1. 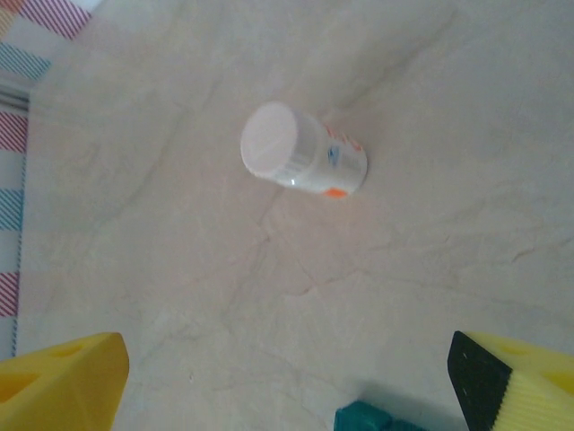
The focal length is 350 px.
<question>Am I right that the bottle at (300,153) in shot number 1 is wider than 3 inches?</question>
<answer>nope</answer>
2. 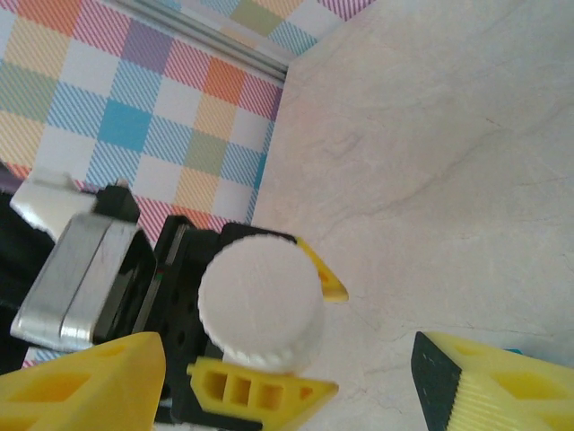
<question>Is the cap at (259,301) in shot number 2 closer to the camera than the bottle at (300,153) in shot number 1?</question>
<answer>yep</answer>
